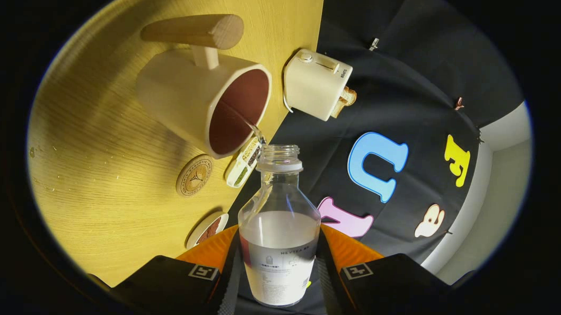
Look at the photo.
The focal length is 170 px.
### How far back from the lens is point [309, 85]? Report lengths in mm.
I'd say 391 millimeters.

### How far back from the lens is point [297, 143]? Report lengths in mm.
I'd say 748 millimeters.

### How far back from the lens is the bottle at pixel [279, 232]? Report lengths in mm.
I'd say 98 millimeters.

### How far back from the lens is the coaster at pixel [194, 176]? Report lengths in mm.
I'd say 243 millimeters.

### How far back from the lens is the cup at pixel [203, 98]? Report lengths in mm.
I'd say 78 millimeters.

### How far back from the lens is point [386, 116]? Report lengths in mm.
I'd say 753 millimeters.

